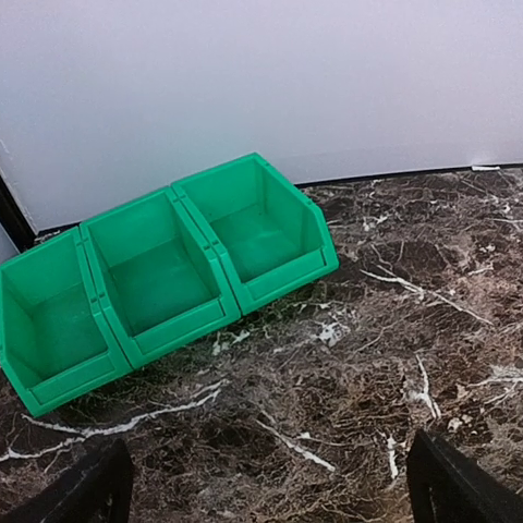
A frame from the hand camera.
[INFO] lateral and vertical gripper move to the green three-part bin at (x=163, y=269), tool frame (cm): 12.6 left; 10.5 down
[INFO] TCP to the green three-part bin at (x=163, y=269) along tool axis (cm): 34.8
